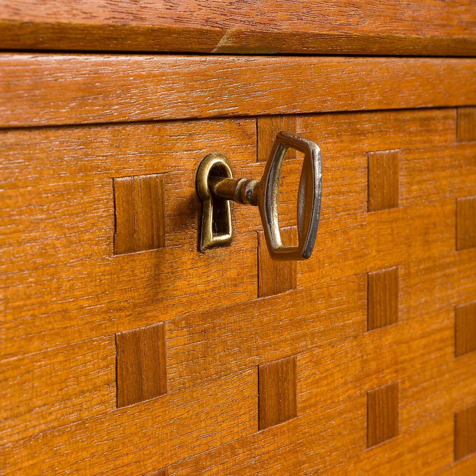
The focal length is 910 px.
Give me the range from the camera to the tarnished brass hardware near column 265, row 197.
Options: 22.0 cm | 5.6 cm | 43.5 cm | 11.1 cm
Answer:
22.0 cm
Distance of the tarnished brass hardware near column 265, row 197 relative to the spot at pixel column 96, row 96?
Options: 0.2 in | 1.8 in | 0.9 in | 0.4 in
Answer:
1.8 in
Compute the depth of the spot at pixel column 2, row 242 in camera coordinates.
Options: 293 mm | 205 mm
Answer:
205 mm
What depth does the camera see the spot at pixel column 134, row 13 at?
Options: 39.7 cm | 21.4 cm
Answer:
21.4 cm
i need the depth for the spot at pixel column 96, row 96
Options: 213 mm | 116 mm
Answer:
213 mm
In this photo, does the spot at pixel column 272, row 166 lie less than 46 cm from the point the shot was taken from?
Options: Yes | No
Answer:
Yes
